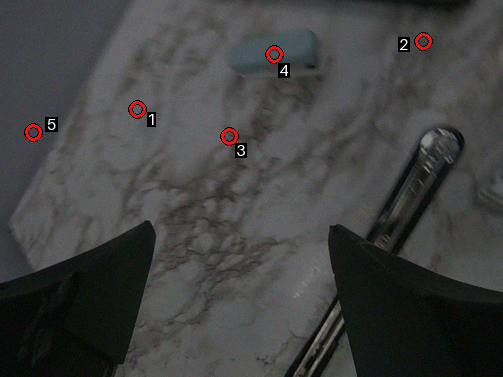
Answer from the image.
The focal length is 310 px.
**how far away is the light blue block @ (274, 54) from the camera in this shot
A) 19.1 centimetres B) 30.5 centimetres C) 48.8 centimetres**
B

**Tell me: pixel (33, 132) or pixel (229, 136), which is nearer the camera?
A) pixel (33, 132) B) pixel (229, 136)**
B

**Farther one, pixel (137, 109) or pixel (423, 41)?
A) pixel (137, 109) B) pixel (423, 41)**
A

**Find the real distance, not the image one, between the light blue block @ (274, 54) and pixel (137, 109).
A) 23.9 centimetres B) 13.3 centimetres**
A

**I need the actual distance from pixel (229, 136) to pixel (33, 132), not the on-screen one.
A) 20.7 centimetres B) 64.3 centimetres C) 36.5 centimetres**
C

